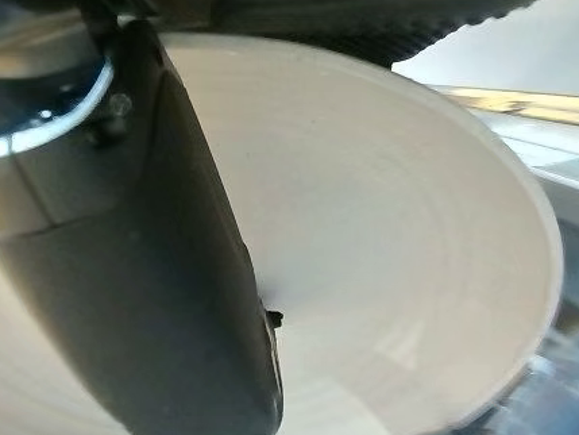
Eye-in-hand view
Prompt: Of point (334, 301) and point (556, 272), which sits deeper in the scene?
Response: point (334, 301)

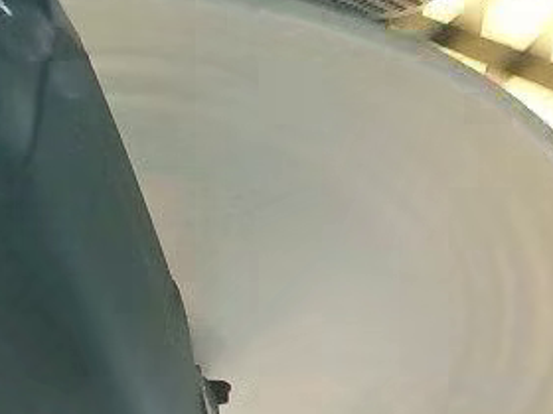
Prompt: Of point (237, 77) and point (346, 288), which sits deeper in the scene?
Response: point (346, 288)

